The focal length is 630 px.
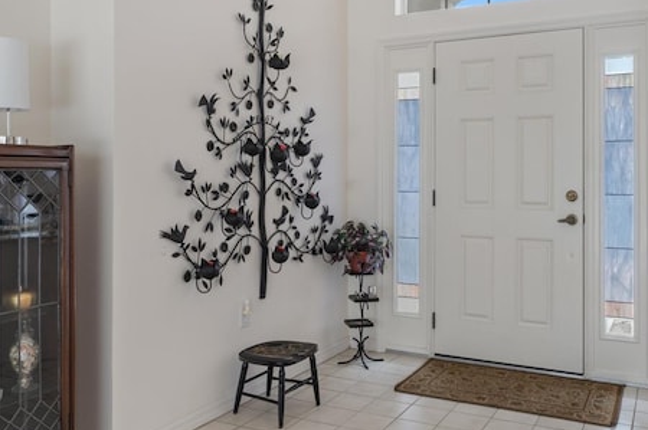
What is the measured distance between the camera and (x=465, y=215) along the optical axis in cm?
406

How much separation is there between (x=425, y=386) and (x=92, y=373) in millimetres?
1844

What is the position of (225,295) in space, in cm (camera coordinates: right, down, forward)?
(-51, 42, 331)

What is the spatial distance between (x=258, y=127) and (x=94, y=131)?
0.99 meters

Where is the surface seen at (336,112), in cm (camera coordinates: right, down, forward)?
(9, -71, 429)

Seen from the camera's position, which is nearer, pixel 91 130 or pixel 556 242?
pixel 91 130

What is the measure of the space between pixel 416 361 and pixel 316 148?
1556 millimetres

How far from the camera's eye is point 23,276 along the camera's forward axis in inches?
93.2

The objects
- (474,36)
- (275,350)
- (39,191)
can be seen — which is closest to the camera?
(39,191)

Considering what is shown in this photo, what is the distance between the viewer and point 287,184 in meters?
3.77

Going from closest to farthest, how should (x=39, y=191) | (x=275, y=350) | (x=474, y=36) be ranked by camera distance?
1. (x=39, y=191)
2. (x=275, y=350)
3. (x=474, y=36)

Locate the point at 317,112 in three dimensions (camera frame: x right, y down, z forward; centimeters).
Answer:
(-4, -67, 407)

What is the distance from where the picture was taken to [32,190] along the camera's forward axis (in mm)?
2363

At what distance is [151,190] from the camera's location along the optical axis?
112 inches

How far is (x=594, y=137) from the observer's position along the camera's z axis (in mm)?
3625

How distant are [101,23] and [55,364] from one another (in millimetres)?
1406

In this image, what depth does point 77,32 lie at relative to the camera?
277 centimetres

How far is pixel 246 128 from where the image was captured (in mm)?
3407

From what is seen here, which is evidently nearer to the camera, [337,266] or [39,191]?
[39,191]

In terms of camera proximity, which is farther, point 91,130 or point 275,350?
point 275,350

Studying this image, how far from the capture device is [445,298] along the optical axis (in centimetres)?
416

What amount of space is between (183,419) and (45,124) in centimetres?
151

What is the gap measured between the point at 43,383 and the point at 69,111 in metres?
1.15
